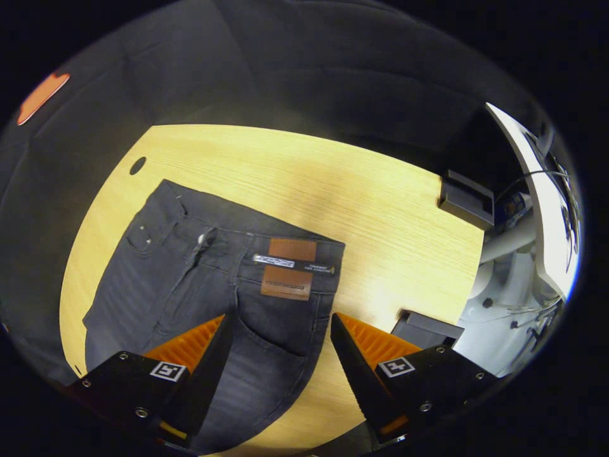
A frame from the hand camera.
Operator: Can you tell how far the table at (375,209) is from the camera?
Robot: About 220 millimeters
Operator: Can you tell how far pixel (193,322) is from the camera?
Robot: About 174 millimeters
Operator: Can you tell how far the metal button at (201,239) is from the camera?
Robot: About 216 millimeters
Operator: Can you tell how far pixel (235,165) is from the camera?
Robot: About 280 millimeters
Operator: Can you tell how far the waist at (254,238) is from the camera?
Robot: About 198 millimeters
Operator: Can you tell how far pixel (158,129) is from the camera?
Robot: About 398 millimeters
